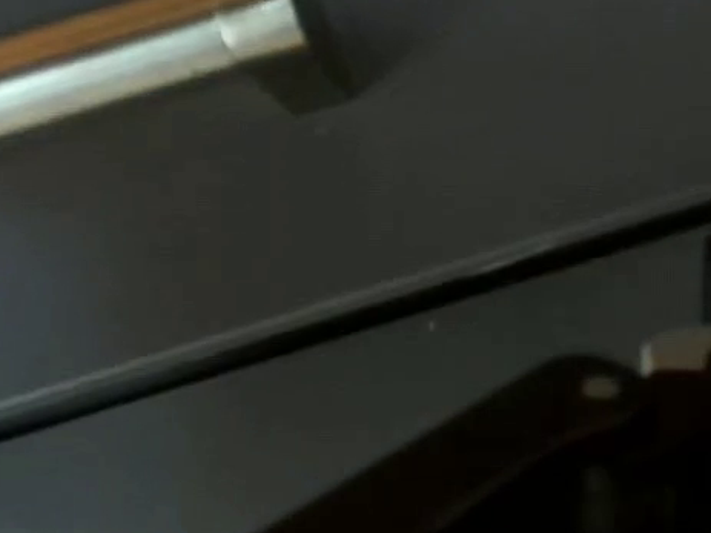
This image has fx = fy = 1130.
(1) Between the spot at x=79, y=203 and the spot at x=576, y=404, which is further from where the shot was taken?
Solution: the spot at x=79, y=203
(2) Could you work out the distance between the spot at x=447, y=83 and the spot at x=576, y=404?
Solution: About 5.0 inches.
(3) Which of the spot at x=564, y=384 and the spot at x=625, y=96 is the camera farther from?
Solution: I'd go with the spot at x=625, y=96.
